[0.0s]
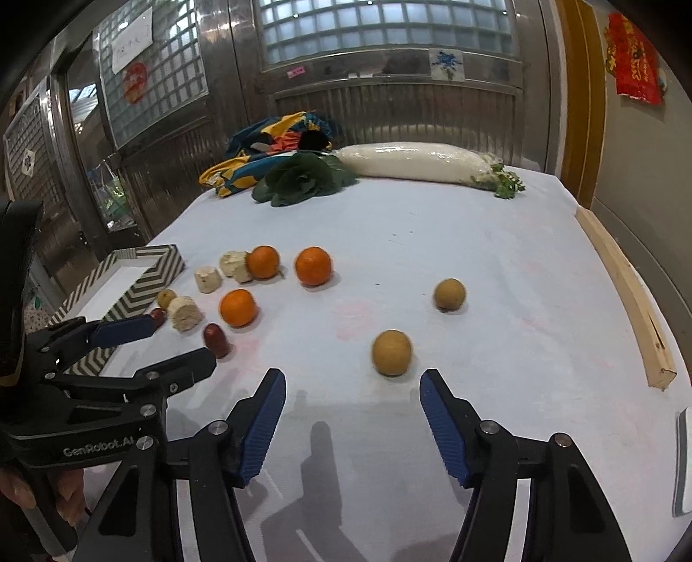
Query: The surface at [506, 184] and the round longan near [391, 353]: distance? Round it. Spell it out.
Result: Thirty-seven centimetres.
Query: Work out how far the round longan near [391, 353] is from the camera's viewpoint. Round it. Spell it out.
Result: Fifteen centimetres.
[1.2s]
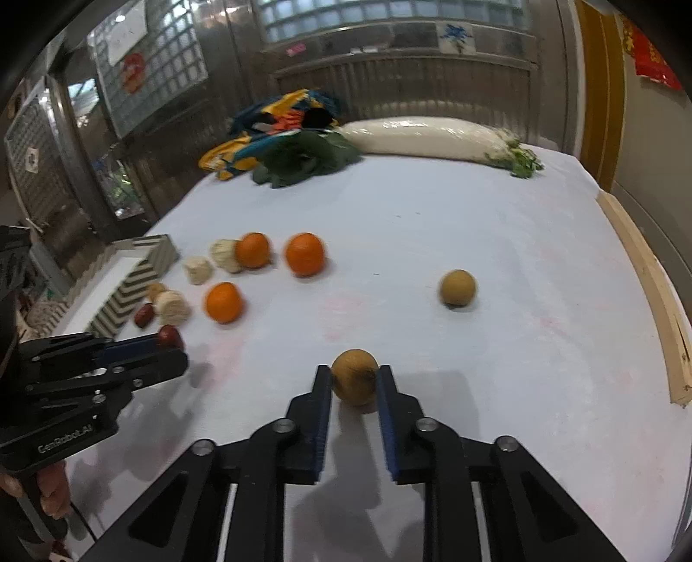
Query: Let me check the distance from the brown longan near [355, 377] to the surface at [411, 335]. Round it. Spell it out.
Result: Five centimetres.
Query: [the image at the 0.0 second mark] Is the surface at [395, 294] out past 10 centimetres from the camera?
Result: Yep.
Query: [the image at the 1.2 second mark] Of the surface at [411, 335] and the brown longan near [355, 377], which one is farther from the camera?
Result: The surface at [411, 335].
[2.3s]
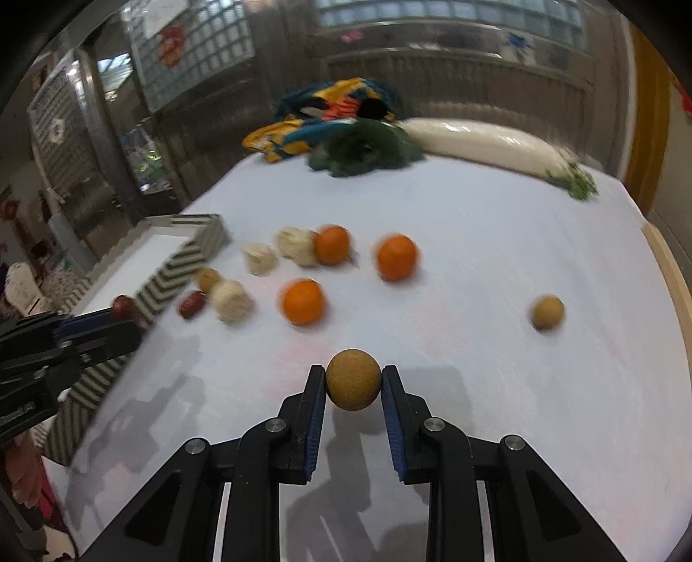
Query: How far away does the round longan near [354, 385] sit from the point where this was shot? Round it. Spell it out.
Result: Eleven centimetres.
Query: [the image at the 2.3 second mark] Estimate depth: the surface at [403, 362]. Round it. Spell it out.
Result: Fifteen centimetres.
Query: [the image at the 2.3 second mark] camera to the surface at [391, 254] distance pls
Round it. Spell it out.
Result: Eighteen centimetres.
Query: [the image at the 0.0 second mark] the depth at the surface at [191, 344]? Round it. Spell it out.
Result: Twenty centimetres.
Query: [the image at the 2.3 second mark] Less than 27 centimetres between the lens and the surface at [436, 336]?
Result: Yep.
